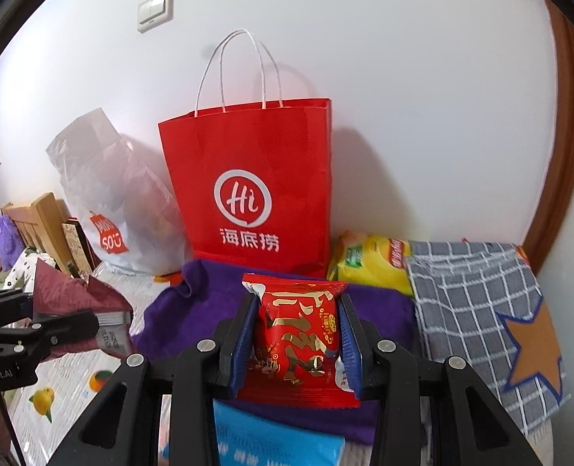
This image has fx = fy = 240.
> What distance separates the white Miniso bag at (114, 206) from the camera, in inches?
12.2
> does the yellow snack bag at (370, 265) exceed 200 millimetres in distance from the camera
yes
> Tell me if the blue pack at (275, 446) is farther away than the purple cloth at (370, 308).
no
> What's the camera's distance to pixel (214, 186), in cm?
31.4
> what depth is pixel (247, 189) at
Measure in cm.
30.4
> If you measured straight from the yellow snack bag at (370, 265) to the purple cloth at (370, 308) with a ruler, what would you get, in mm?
69
